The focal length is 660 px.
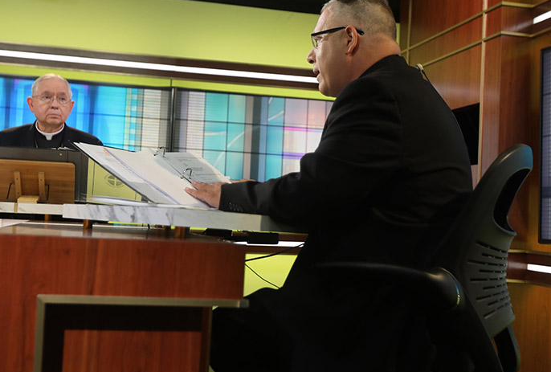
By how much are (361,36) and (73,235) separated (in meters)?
1.00

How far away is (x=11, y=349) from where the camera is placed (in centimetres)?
139

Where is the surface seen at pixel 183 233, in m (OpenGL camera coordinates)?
(-0.22, -0.12, -1.60)

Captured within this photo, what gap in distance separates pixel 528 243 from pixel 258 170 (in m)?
2.28

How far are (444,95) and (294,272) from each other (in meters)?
2.86

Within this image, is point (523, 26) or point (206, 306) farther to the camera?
point (523, 26)

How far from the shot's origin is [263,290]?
5.40 feet

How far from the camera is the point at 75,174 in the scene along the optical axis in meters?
3.23

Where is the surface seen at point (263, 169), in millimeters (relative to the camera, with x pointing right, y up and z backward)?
(-99, 133, -5200)

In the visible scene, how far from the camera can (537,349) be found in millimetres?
3530

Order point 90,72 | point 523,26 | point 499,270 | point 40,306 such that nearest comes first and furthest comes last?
point 40,306, point 499,270, point 523,26, point 90,72

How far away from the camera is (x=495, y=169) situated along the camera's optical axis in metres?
1.45

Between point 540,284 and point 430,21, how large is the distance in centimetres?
199

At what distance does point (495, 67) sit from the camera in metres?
3.61

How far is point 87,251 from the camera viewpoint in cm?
140

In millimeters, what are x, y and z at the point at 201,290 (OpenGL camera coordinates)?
(-164, -230, -1446)

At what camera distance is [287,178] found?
60.2 inches

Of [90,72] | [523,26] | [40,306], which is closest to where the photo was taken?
[40,306]

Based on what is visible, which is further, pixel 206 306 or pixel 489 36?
pixel 489 36

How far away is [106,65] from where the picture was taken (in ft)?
16.0

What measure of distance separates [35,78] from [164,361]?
3910 mm

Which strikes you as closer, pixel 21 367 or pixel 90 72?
pixel 21 367

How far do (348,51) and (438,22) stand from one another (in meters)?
2.66
